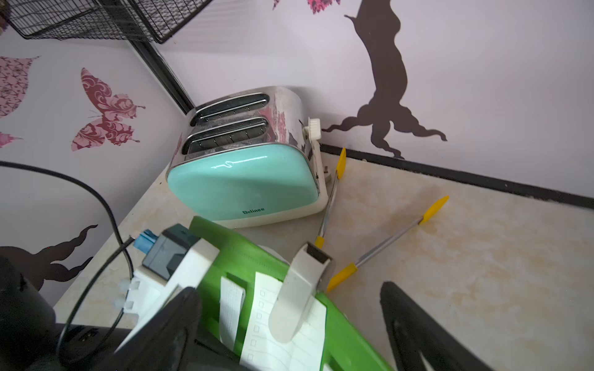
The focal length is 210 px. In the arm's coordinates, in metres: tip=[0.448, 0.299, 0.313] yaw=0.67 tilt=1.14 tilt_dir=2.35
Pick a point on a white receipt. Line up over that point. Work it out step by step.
White receipt: pixel (232, 291)
Spot straight below the gripper: (315, 319)
Error right in the picture ≈ -0.081 m
Error up in the picture ≈ 0.023 m
Picture right, in the arm's axes = (cos(yaw), sin(yaw)) = (cos(0.67), sin(0.67)) = (0.784, 0.621)
Picture up, in the arm's axes = (-sin(yaw), cos(yaw)) = (-0.621, 0.784)
Move = error right × picture right + error up × picture up = -0.081 × (0.784, 0.621) + 0.023 × (-0.621, 0.784) = (-0.078, -0.032) m
Target = tip + move = (0.448, 0.299) + (-0.078, -0.032) = (0.370, 0.267) m
Distance to move = √((-0.078)² + (-0.032)²) = 0.084 m
Lined up already (within 0.02 m)? 0.084 ≥ 0.02, so no
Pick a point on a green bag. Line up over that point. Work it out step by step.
Green bag: pixel (242, 259)
Spot straight below the gripper: (315, 319)
Error right in the picture ≈ -0.068 m
Error up in the picture ≈ 0.046 m
Picture right, in the arm's axes = (cos(yaw), sin(yaw)) = (cos(0.67), sin(0.67)) = (0.784, 0.621)
Picture up, in the arm's axes = (-sin(yaw), cos(yaw)) = (-0.621, 0.784)
Move = error right × picture right + error up × picture up = -0.068 × (0.784, 0.621) + 0.046 × (-0.621, 0.784) = (-0.082, -0.006) m
Target = tip + move = (0.448, 0.299) + (-0.082, -0.006) = (0.366, 0.293) m
Distance to move = √((-0.082)² + (-0.006)²) = 0.082 m
Lined up already (within 0.02 m)? 0.082 ≥ 0.02, so no
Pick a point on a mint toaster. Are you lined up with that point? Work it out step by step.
Mint toaster: pixel (246, 172)
Spot straight below the gripper: (315, 319)
Error right in the picture ≈ -0.101 m
Error up in the picture ≈ 0.186 m
Picture right, in the arm's axes = (cos(yaw), sin(yaw)) = (cos(0.67), sin(0.67)) = (0.784, 0.621)
Picture up, in the arm's axes = (-sin(yaw), cos(yaw)) = (-0.621, 0.784)
Move = error right × picture right + error up × picture up = -0.101 × (0.784, 0.621) + 0.186 × (-0.621, 0.784) = (-0.195, 0.083) m
Target = tip + move = (0.448, 0.299) + (-0.195, 0.083) = (0.253, 0.382) m
Distance to move = √((-0.195)² + 0.083²) = 0.212 m
Lined up (within 0.02 m)? 0.212 ≥ 0.02, so no
